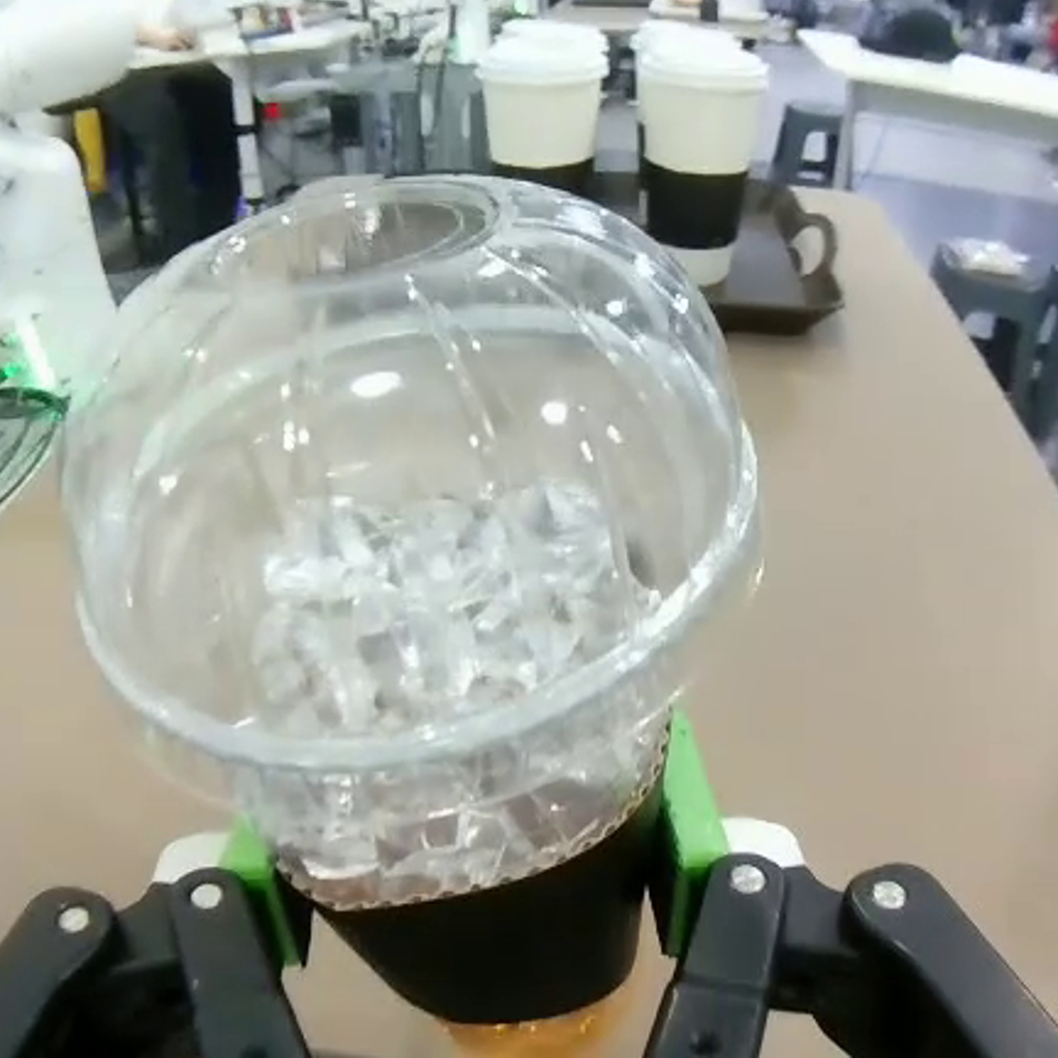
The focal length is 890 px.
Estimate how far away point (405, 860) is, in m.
0.093
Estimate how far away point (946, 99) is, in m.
1.598
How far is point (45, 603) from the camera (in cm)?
37.4
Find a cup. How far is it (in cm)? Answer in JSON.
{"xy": [699, 91], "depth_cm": 53.8}
